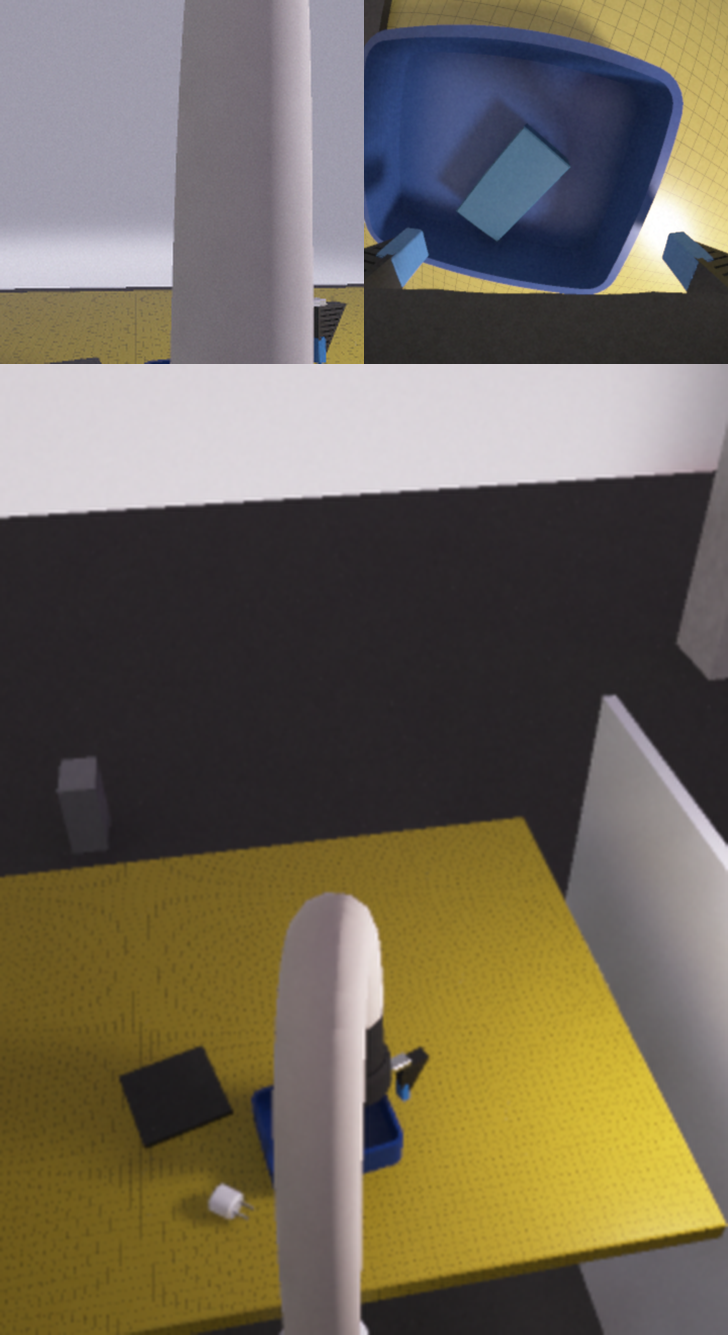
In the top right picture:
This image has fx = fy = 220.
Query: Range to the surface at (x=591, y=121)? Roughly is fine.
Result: About 11 cm.
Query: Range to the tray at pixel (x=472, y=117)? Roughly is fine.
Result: About 11 cm.
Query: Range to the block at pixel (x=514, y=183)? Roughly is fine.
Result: About 11 cm.
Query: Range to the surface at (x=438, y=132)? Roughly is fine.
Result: About 11 cm.
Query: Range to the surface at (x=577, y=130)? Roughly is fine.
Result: About 11 cm.
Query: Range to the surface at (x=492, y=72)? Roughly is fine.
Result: About 10 cm.
